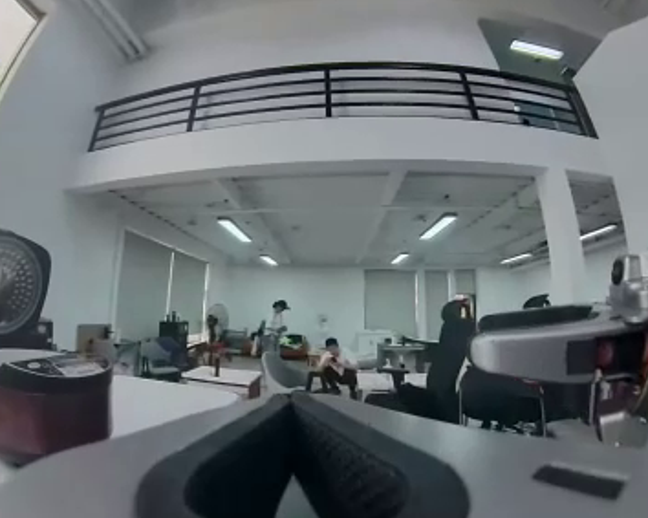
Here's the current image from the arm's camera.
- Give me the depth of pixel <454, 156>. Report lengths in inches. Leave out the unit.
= 90.7
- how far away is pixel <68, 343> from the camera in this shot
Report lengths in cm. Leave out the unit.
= 247.9
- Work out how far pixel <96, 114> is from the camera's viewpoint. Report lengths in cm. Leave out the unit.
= 274.0
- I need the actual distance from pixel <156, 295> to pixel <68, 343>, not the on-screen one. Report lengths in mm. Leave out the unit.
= 2055
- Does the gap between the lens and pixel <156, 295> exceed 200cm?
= yes
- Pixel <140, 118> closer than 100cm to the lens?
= no
